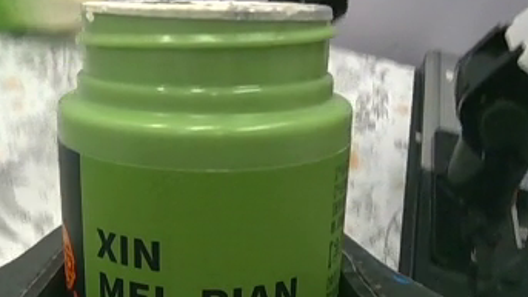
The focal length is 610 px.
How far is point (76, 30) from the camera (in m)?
0.722
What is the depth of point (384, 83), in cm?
70.7
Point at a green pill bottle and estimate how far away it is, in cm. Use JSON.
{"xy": [207, 125], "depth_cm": 8.0}
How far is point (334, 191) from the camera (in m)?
0.093
